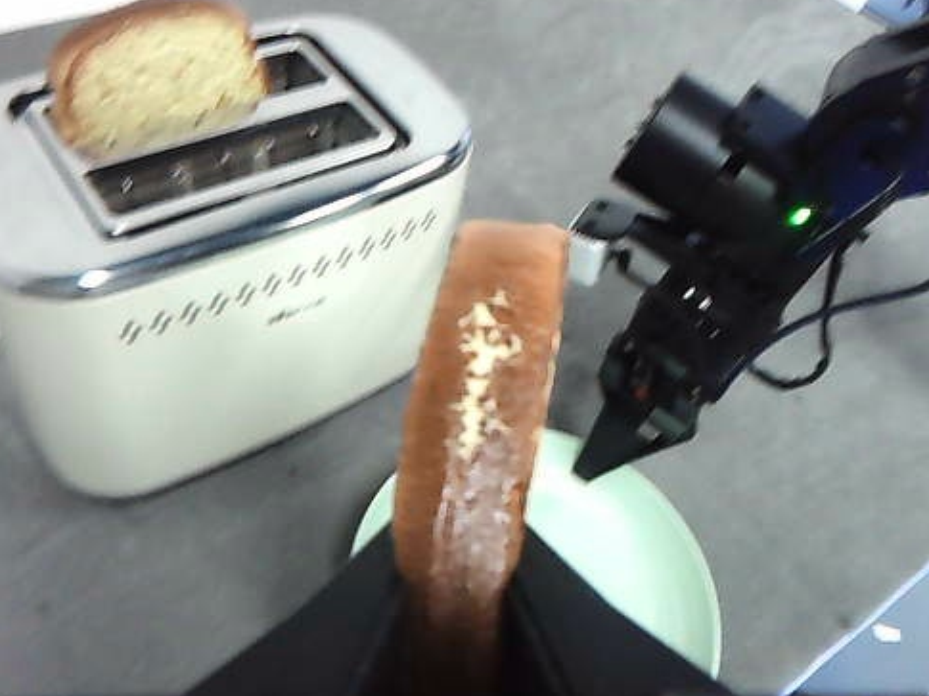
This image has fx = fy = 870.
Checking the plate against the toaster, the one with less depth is the toaster.
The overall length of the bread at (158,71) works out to ten centimetres.
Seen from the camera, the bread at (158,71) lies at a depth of forty-two centimetres.
